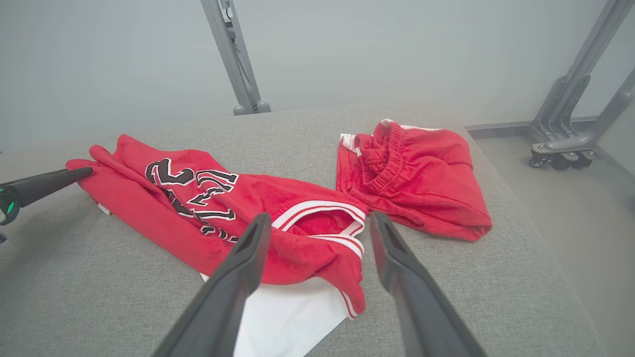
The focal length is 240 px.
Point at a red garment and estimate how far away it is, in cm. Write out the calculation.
Position in the image: (404, 165)
Opposite edges: (337, 163), (480, 189)
Apparent size = √((480 − 337)² + (189 − 163)²) = 145 px
Real size ≈ 16.4 cm
Distance = focal length × real size ÷ apparent size = 240 × 16.4 ÷ 145 = 27.1 cm
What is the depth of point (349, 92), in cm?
73.8
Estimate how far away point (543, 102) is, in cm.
76.2
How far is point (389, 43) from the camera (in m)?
0.640
